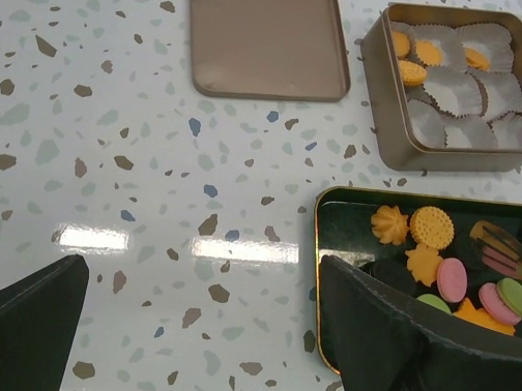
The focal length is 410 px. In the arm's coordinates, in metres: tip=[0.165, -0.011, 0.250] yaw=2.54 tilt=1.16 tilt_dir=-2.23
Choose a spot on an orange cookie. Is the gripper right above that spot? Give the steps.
Orange cookie: pixel (423, 263)
Going straight down, the gripper lands at: (175, 302)
Offset right in the picture ~ 0.248 m
Offset up in the picture ~ 0.040 m
Picture right, in the arm's axes = (cos(yaw), sin(yaw)) = (cos(2.54), sin(2.54)) = (-0.824, 0.566)
Picture up, in the arm's axes = (-sin(yaw), cos(yaw)) = (-0.566, -0.824)
Move = offset right * picture right + offset up * picture up = 0.248 * (-0.824, 0.566) + 0.040 * (-0.566, -0.824) = (-0.227, 0.107) m
Goal = tip + move = (0.165, -0.011) + (-0.227, 0.107) = (-0.062, 0.096) m
Length of the move = sqrt((-0.227)**2 + 0.107**2) = 0.251 m
Lined up (within 0.02 m)? 0.251 >= 0.02, so no
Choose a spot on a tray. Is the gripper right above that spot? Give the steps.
Tray: pixel (266, 35)
Going straight down, the gripper lands at: (175, 302)
Offset right in the picture ~ 0.096 m
Offset up in the picture ~ 0.311 m
Picture right, in the arm's axes = (cos(yaw), sin(yaw)) = (cos(2.54), sin(2.54)) = (-0.824, 0.566)
Picture up, in the arm's axes = (-sin(yaw), cos(yaw)) = (-0.566, -0.824)
Move = offset right * picture right + offset up * picture up = 0.096 * (-0.824, 0.566) + 0.311 * (-0.566, -0.824) = (-0.255, -0.202) m
Goal = tip + move = (0.165, -0.011) + (-0.255, -0.202) = (-0.090, -0.213) m
Length of the move = sqrt((-0.255)**2 + (-0.202)**2) = 0.325 m
Lined up (within 0.02 m)? 0.325 >= 0.02, so no
